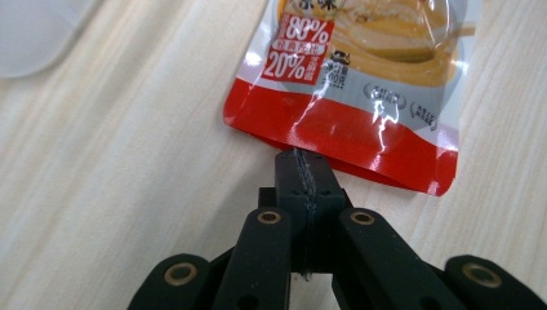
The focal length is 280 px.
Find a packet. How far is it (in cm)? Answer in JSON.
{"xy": [346, 91], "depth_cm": 10.4}
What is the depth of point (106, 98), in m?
0.118
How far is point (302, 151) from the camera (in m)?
0.094
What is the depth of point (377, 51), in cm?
10.8
